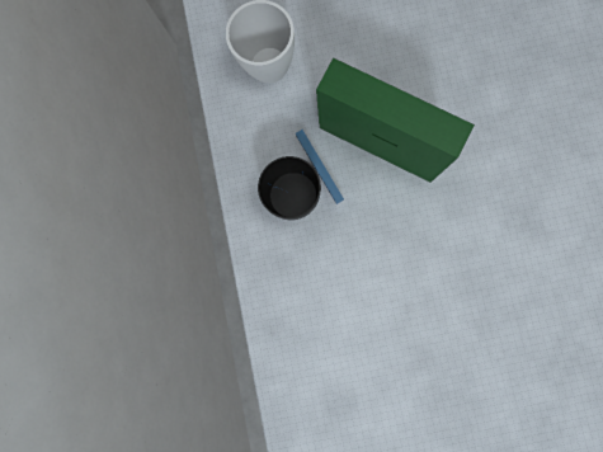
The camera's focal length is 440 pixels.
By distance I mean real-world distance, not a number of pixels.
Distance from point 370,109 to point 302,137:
0.16 meters
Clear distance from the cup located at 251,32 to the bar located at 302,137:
0.08 meters
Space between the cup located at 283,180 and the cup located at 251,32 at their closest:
0.12 meters
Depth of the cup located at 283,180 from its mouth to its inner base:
0.06 meters
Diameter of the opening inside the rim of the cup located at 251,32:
0.08 meters
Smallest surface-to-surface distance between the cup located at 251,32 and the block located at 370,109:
0.07 meters
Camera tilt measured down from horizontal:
83°
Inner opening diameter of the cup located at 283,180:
0.08 meters
